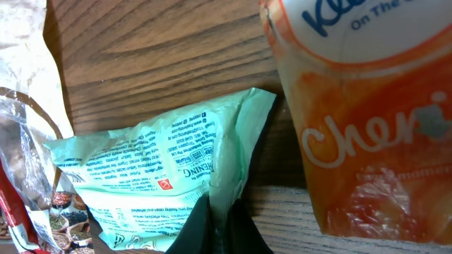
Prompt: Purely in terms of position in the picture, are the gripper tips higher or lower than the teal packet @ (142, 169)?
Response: In the picture, the gripper tips appear lower than the teal packet @ (142, 169).

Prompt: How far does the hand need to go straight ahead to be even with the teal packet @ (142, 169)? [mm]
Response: Roughly 18 mm ahead of the tips.

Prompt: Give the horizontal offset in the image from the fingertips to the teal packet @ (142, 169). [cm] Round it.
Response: Best guess: 4 cm left.

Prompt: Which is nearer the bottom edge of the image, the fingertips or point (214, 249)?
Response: Point (214, 249) is closer to the bottom edge than the fingertips.

